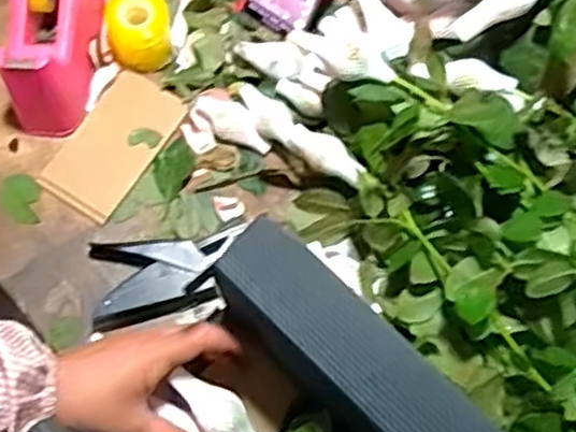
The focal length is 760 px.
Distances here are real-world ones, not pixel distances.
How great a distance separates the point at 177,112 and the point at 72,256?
0.169m

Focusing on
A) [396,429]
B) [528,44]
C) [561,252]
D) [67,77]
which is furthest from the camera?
[67,77]

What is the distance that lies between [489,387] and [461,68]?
254 mm

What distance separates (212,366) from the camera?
0.631m

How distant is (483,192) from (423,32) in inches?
6.15

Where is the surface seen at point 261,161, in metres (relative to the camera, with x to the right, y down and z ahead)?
(-0.025, -0.051, 0.717)

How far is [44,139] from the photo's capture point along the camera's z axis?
720 mm

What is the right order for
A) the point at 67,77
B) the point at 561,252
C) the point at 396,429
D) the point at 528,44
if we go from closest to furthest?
the point at 396,429
the point at 561,252
the point at 528,44
the point at 67,77

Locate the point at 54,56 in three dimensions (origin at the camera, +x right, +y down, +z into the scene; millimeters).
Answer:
(-210, -143, 668)

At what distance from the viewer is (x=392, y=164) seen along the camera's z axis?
625 millimetres

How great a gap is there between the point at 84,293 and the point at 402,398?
32.6cm

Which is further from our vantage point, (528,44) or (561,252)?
(528,44)

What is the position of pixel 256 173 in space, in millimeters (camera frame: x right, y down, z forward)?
(-30, -40, 716)

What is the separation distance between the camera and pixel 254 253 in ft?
1.634

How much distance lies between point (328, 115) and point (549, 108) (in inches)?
7.69

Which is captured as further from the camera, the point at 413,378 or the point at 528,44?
the point at 528,44

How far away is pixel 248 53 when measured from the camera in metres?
0.725

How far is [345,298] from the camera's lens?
0.493 metres

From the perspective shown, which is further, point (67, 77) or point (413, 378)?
point (67, 77)

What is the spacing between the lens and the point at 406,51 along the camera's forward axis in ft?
2.187

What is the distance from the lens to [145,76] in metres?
0.739

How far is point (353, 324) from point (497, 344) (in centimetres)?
18.9

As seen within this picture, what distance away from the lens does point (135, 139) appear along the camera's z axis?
0.716 metres
